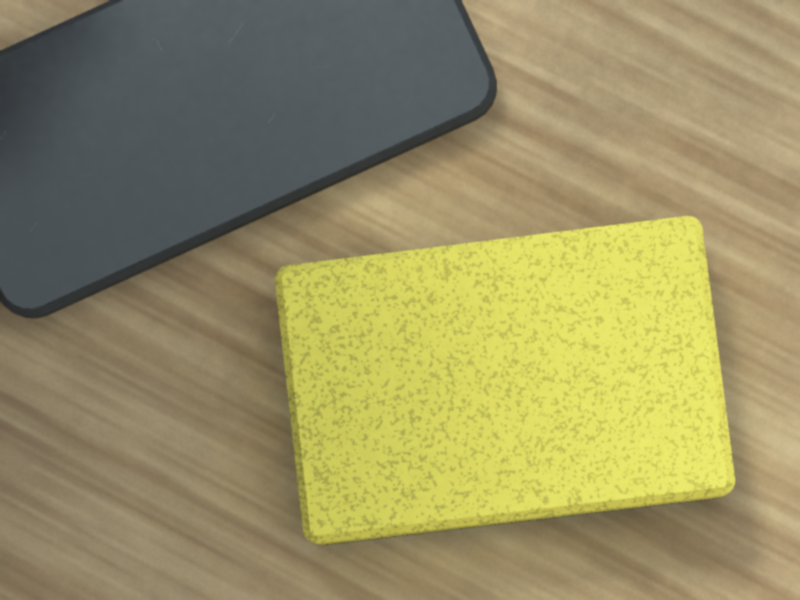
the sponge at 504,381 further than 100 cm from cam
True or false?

False.

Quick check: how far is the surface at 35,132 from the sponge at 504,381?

Looks like 14.2 cm.

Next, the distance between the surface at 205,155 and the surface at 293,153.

2.3 cm or so.

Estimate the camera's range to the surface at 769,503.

Around 75.0 cm.

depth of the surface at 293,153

About 75.8 cm from the camera.

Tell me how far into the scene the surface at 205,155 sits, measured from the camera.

Roughly 76.0 cm.

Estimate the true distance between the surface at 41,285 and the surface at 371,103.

That's roughly 9.9 cm.

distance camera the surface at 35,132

Looks like 76.3 cm.

